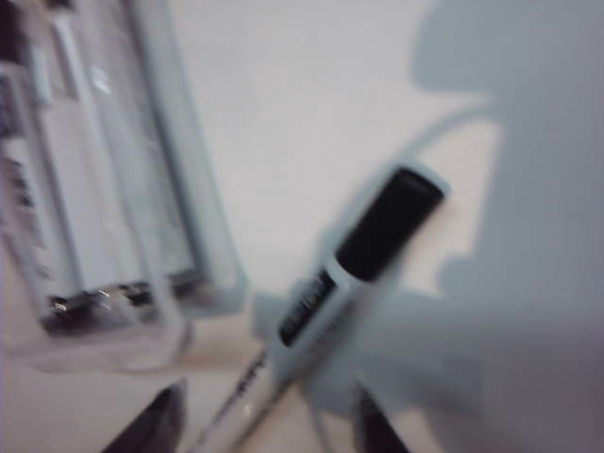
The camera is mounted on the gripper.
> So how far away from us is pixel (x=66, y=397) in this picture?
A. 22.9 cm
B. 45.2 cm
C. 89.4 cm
A. 22.9 cm
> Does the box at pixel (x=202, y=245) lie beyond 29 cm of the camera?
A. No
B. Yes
A. No
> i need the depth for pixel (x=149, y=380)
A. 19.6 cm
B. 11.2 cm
A. 19.6 cm
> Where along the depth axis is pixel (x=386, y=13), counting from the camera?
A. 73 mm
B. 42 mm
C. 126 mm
C. 126 mm
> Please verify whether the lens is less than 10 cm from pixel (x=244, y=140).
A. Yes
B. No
B. No
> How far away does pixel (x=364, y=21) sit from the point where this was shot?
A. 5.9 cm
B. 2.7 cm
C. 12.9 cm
C. 12.9 cm
